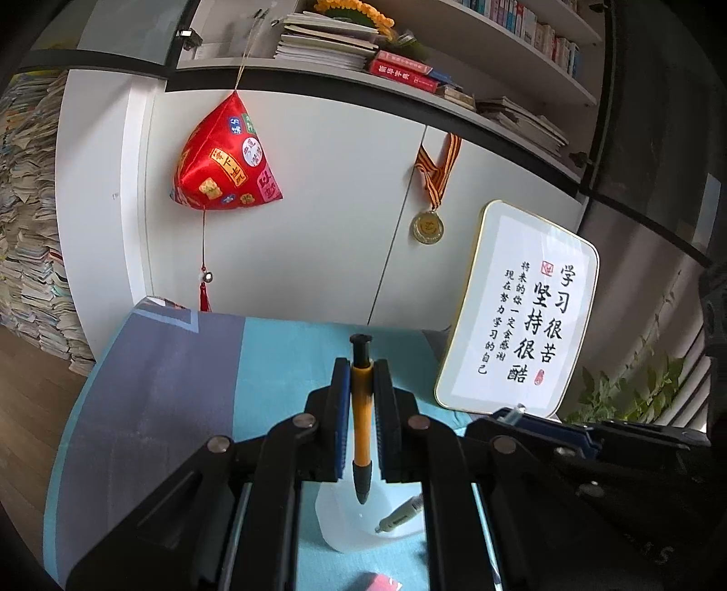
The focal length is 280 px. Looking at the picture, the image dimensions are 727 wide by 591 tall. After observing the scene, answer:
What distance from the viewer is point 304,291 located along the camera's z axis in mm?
569

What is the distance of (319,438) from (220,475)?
32mm

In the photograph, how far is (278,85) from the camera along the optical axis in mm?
357

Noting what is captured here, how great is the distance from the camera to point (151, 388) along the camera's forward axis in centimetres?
20.2

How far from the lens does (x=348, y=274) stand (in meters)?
0.568

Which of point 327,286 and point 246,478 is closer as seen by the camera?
point 246,478

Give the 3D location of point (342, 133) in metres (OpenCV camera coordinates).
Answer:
(-0.039, -0.279, 0.418)

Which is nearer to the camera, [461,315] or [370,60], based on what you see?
[461,315]

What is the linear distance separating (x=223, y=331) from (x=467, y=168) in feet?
1.676

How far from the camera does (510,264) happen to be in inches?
10.75

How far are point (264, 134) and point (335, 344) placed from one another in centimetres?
36.0

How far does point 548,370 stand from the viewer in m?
0.282

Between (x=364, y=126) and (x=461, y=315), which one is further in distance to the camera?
(x=364, y=126)

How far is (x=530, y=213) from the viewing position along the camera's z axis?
0.270m

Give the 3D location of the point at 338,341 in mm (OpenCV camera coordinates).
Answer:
(-34, 55, 348)

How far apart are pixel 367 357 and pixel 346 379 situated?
0.047 ft

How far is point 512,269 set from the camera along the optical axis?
0.897 ft

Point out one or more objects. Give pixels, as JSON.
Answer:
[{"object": "translucent white plastic pen cup", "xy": [359, 523]}]
